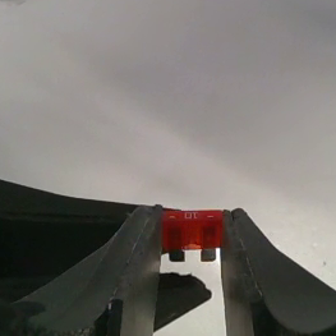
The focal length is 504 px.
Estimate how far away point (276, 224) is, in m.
0.263
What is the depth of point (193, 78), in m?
0.280
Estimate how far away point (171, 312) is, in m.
0.150
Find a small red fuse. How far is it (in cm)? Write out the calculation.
Pixel: (193, 226)
Endpoints: (193, 211), (193, 249)
Size in the image = 249 - 211 = 38 px
Real size: about 1.1 cm
Depth = focal length * real size / size in the image = 504 * 1.1 / 38 = 14.6 cm
